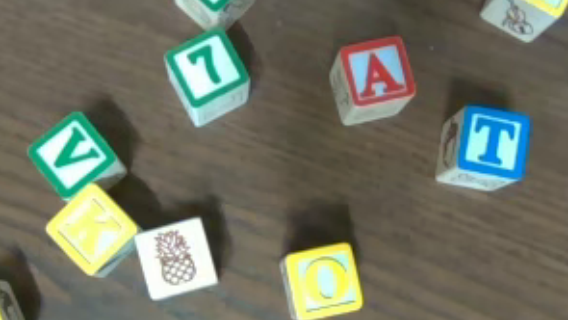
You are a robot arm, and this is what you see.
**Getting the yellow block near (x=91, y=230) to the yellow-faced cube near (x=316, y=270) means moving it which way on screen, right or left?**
right

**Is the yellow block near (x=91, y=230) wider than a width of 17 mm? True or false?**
true

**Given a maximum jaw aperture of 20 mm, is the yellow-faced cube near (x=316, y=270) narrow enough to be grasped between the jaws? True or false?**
false

